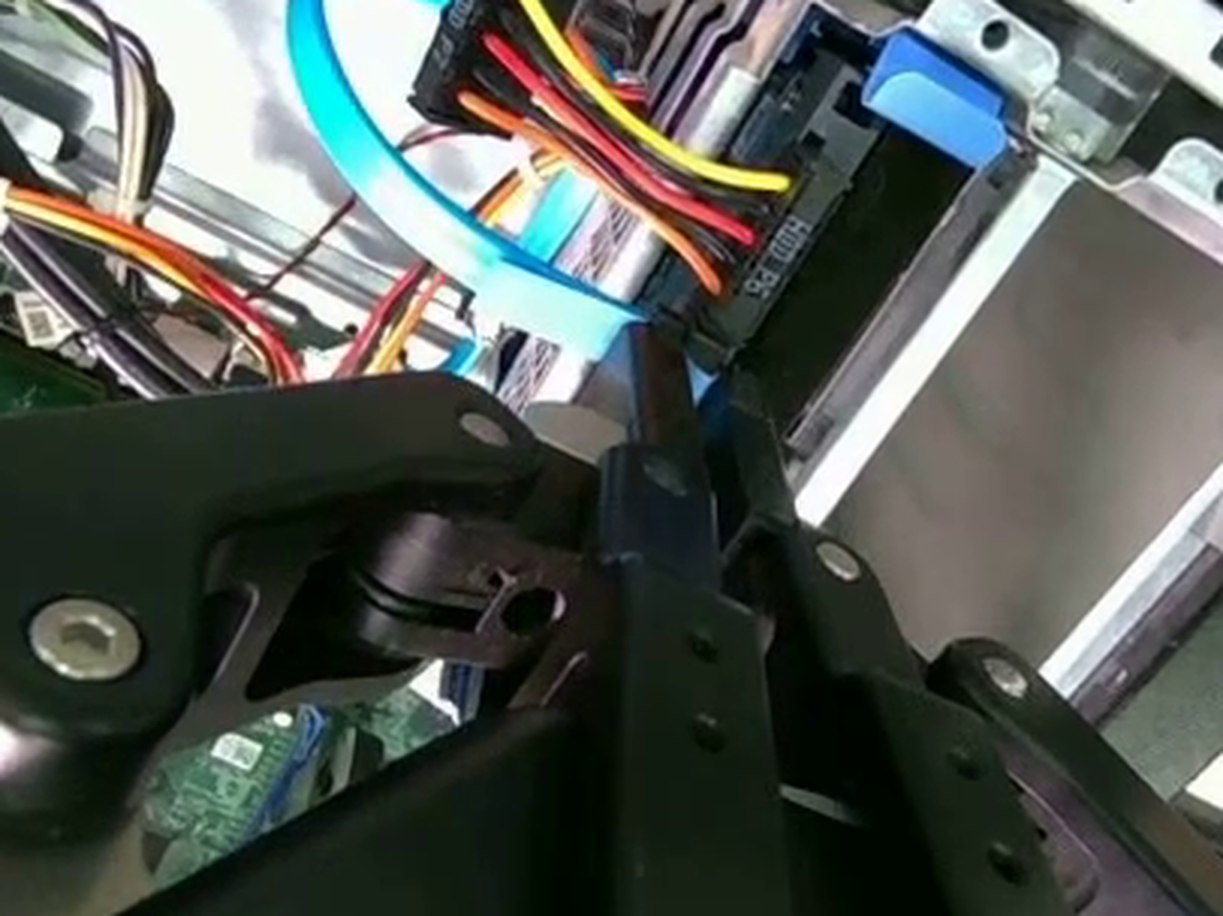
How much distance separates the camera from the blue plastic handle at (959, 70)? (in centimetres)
About 13.9cm

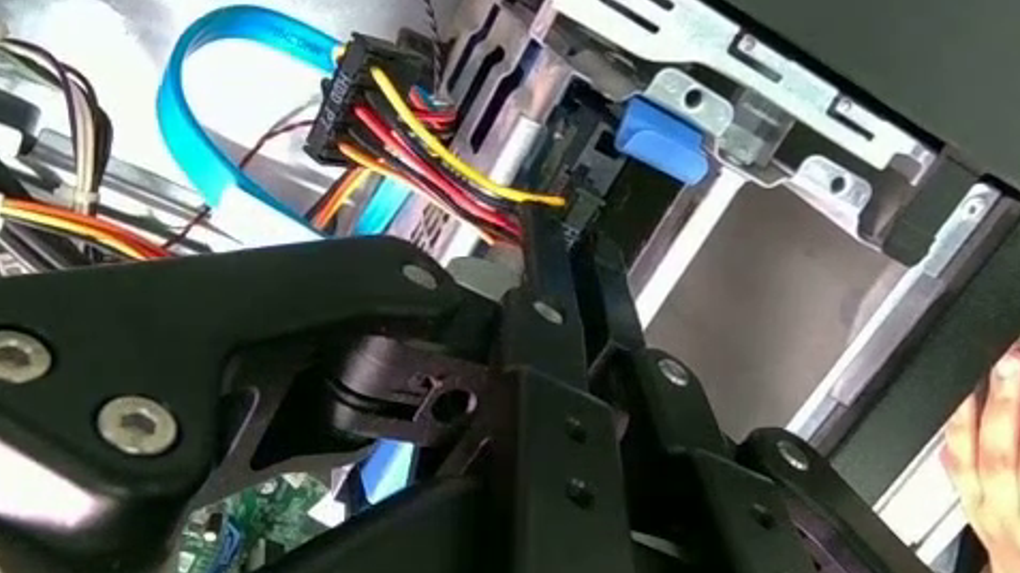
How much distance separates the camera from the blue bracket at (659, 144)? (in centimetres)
About 14.8cm

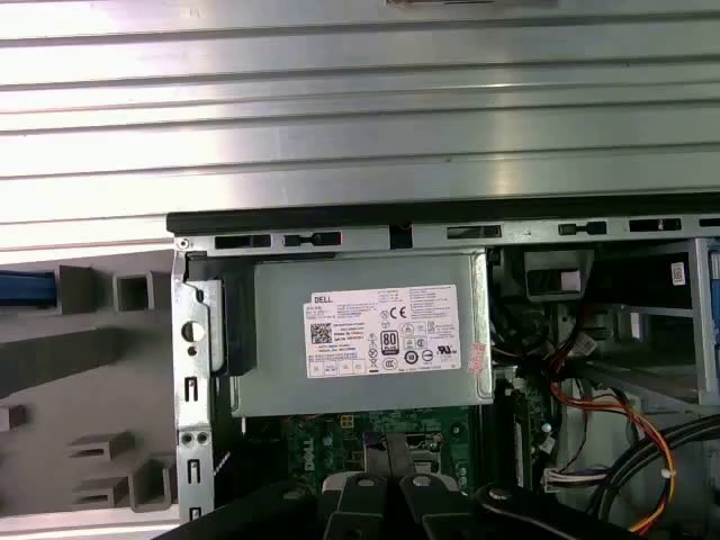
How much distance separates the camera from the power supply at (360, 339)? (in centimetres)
About 22.2cm

